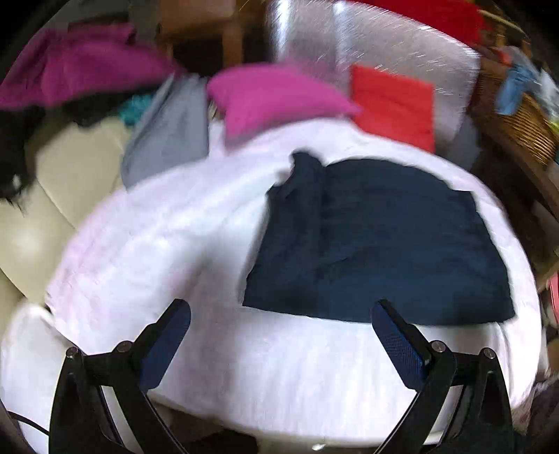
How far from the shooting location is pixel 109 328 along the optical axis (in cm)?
23.4

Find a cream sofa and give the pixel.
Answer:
(70, 182)

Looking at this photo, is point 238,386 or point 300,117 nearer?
point 238,386

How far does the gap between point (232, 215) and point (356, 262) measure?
232mm

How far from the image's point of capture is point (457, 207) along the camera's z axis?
1.063ft

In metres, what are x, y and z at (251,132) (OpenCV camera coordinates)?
(-0.081, -0.316, 0.577)

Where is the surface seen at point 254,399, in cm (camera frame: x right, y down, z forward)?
(-2.9, 19.0, 20.1)

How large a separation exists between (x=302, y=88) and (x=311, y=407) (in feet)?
2.233

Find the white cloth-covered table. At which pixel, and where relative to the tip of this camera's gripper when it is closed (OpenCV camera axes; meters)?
(174, 244), offset (-0.179, -0.025, 0.208)

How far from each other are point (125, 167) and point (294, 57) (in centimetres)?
88.6

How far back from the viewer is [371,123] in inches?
27.57

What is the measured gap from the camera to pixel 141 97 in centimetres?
44.3

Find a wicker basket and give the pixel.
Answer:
(516, 118)

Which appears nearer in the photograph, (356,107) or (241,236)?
(241,236)

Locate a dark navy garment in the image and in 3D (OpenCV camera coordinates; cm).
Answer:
(377, 241), at (13.0, 0.3, 26.4)

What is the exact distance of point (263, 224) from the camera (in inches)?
14.50

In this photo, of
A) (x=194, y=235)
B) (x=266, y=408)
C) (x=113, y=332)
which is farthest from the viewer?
(x=194, y=235)

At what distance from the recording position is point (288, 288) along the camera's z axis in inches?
9.77

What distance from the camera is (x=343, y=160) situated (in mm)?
389

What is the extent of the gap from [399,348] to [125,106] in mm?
751

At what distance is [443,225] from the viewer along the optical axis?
28.4cm
